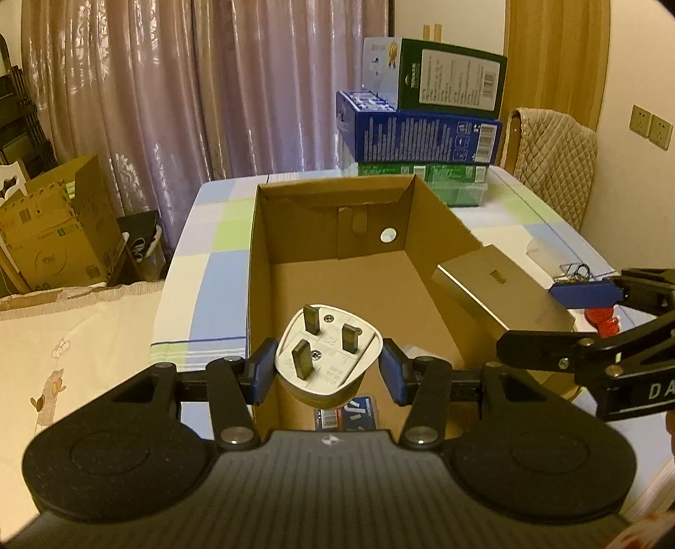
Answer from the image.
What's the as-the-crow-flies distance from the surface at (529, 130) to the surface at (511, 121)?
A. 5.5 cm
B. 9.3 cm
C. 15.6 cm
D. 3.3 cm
A.
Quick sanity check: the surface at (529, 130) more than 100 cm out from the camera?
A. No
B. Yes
A.
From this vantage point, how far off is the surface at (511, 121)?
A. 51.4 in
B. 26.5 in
B.
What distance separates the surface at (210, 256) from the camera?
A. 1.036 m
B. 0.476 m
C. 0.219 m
B.
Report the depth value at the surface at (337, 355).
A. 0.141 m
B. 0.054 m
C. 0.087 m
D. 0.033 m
A.
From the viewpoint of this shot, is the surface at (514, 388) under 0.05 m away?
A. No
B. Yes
A.
